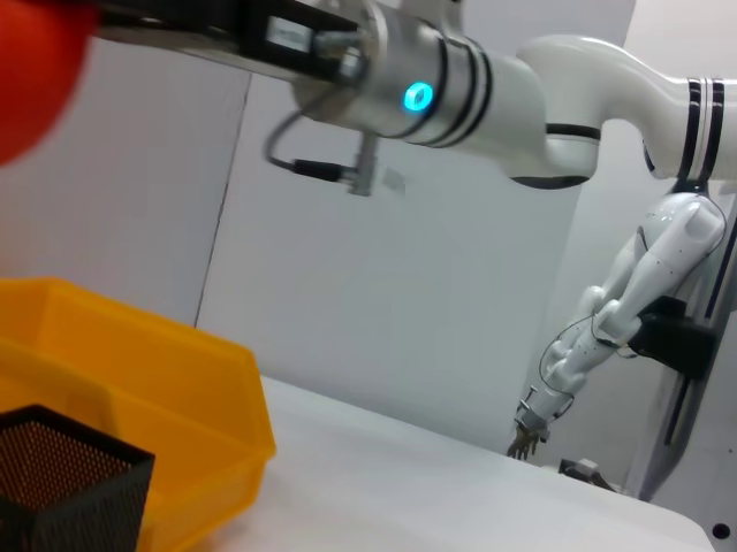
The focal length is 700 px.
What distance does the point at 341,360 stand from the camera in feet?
2.746

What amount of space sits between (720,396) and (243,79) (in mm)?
1669

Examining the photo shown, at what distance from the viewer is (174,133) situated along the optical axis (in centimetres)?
69.4

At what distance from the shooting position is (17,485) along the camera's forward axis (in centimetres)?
33.3

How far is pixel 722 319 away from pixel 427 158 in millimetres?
1487

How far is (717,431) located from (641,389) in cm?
62.7

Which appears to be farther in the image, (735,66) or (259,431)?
(735,66)

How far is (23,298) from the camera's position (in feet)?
1.681

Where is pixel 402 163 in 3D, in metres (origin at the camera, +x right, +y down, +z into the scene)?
(0.048, -0.132, 0.800)

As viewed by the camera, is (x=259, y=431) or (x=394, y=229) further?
(x=394, y=229)

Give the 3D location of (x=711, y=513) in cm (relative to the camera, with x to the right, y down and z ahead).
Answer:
(97.4, 65.5, 196.8)

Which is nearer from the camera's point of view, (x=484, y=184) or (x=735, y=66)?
(x=484, y=184)

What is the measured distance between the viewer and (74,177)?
0.568 metres

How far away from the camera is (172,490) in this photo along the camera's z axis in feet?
1.593

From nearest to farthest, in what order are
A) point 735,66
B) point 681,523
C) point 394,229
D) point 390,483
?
point 390,483, point 681,523, point 394,229, point 735,66

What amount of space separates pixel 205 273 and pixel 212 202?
91mm

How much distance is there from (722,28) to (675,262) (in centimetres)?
103.9

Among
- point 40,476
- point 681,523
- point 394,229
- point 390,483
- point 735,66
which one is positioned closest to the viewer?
point 40,476

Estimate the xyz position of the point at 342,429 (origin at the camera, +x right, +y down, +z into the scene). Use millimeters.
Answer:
(-19, 156, 723)

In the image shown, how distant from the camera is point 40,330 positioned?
532 mm

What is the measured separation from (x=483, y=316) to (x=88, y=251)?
426mm

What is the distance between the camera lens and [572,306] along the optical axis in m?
2.616

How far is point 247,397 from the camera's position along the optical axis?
472 mm
